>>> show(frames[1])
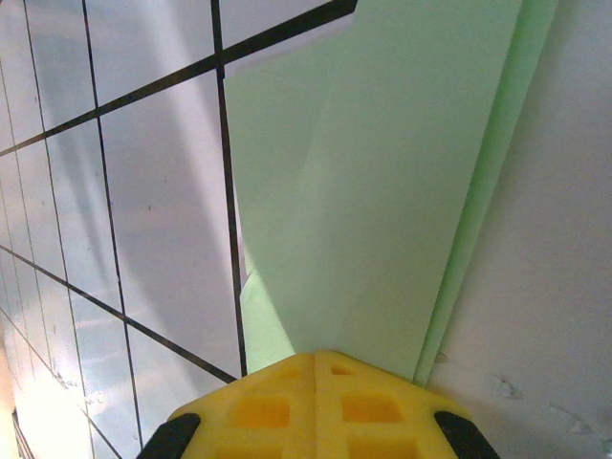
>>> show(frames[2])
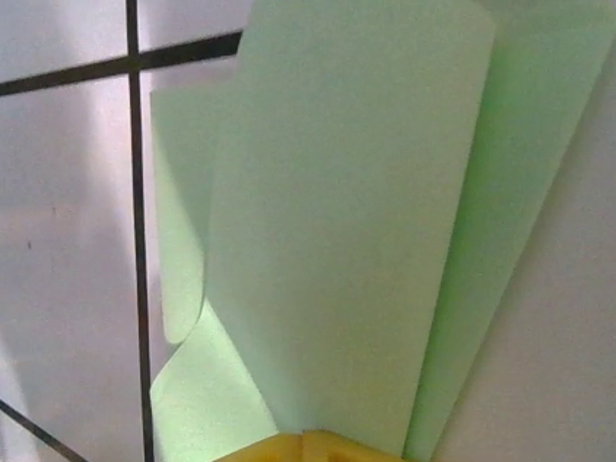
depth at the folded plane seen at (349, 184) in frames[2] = 8.2 cm
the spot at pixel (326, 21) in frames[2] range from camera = 8.3 cm
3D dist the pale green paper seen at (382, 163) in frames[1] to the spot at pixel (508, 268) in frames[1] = 2.9 cm
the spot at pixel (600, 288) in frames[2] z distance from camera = 6.4 cm
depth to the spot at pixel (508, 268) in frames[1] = 6.1 cm
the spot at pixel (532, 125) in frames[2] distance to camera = 6.7 cm
